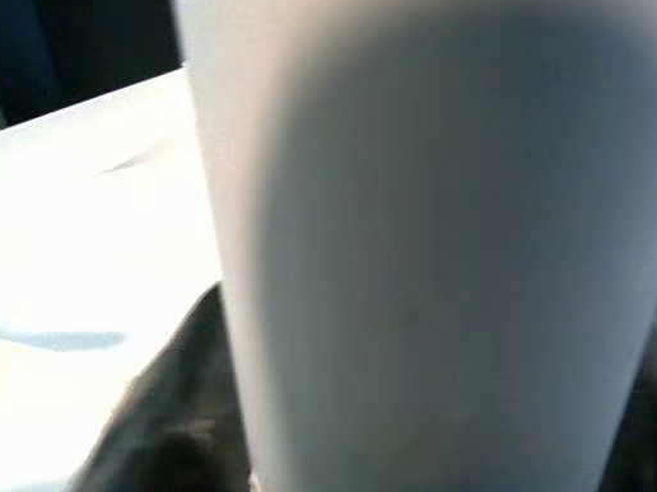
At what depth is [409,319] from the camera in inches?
2.21

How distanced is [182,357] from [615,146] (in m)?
0.059

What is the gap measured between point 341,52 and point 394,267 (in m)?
0.023

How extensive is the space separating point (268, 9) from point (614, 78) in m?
0.037

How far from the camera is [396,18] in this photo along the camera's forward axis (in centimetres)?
4.7

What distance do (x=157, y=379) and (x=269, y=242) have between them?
0.89 inches

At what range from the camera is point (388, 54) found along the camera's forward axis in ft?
0.158

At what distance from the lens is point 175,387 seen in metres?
0.064

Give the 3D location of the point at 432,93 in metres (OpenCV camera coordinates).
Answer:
(0.010, -0.015, 0.048)

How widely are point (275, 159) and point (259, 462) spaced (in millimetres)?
40

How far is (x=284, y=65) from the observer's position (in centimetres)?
5.2

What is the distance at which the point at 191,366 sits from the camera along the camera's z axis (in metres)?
0.067

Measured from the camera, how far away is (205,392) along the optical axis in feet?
0.212

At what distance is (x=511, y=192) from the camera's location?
0.168 feet

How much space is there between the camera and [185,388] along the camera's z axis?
0.064 meters

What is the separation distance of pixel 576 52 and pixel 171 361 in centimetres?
5.9

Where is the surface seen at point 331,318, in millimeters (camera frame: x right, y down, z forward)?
(0, 8, 59)

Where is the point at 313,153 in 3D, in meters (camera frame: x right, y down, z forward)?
(-0.001, -0.010, 0.054)
